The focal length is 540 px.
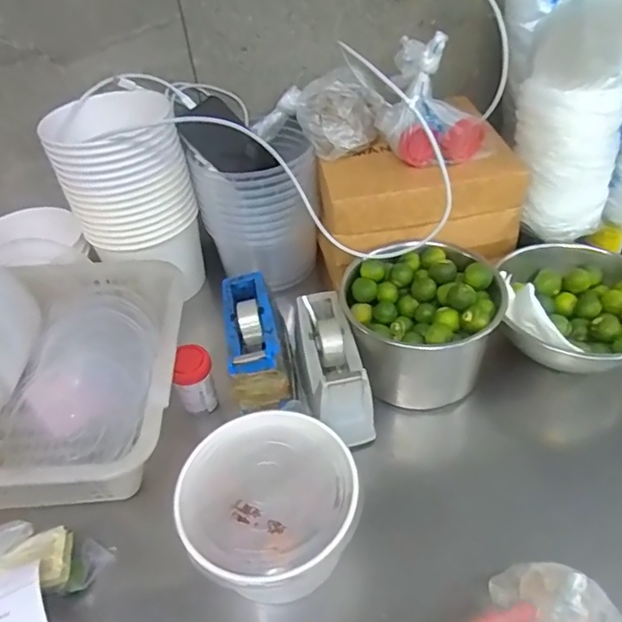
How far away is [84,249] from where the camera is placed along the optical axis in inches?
24.65

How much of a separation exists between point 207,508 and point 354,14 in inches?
22.24

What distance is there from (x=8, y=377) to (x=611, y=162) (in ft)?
2.132

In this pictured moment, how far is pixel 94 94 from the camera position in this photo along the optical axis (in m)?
0.607

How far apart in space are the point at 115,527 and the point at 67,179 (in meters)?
0.352

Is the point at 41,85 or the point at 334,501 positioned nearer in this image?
the point at 334,501

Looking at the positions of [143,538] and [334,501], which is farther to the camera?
[143,538]

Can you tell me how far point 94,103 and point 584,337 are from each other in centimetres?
57.8

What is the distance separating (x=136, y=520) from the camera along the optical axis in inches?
20.00

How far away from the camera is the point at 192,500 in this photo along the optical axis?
401 millimetres

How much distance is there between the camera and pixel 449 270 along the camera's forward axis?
0.527 m

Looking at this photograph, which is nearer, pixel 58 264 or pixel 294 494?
pixel 294 494

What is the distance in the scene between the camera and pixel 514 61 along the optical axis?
596mm

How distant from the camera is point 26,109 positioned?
608 mm

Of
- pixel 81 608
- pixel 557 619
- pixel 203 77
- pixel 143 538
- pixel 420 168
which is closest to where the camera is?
pixel 557 619

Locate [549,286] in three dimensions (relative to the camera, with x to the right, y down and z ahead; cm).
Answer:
(25.6, -2.6, 57.5)

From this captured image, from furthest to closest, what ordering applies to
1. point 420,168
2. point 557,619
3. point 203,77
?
1. point 203,77
2. point 420,168
3. point 557,619

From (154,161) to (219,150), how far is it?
9.08 inches

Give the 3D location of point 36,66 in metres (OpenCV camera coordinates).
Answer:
(-0.295, -0.262, 0.576)

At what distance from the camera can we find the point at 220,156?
31.66 inches

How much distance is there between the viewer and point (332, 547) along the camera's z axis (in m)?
0.363

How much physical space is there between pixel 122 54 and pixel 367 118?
0.283 meters

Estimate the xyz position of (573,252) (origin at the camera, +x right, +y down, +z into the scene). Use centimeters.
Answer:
(28.5, -6.4, 58.3)
